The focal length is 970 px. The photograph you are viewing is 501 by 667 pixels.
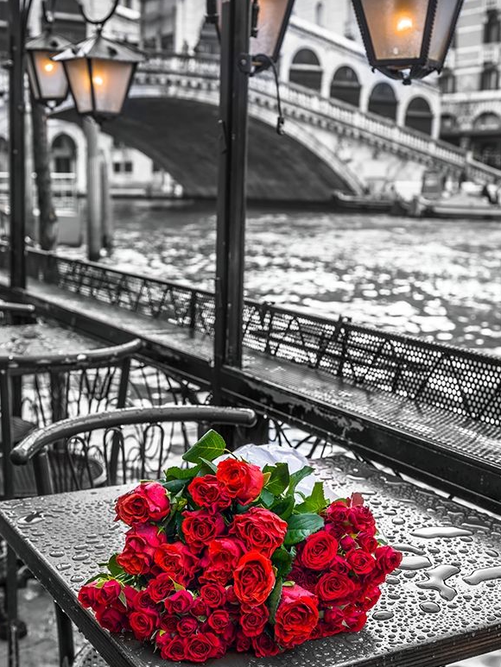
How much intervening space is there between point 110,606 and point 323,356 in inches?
78.5

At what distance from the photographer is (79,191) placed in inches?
1723

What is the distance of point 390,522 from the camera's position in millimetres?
2070

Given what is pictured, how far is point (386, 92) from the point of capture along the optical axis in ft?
146

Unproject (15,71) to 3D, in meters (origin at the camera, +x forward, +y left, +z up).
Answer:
(5.62, 1.36, 1.52)

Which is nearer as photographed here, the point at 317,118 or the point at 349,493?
the point at 349,493

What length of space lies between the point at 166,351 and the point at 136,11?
175ft

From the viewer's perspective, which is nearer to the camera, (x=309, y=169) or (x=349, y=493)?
(x=349, y=493)

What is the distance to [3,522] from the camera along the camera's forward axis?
2.04 meters

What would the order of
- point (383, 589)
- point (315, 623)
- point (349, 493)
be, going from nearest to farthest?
point (315, 623) < point (383, 589) < point (349, 493)

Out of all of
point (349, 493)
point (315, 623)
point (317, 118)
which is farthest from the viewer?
point (317, 118)

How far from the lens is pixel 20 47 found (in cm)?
559

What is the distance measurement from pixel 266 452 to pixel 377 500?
23.8 inches

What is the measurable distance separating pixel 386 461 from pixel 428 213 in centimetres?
3243

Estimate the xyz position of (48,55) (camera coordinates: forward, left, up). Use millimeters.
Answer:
(5811, 1206, 1663)

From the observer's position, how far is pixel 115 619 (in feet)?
4.90

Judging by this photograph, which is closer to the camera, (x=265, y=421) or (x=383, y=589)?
(x=383, y=589)

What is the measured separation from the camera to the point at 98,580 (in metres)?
1.56

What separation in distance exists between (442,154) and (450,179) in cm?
107

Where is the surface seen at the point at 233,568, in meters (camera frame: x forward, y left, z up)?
(1.41, 0.02, -0.34)

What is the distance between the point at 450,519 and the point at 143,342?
6.47 ft

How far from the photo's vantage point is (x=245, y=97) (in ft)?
10.7

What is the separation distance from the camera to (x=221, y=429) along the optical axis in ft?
10.5
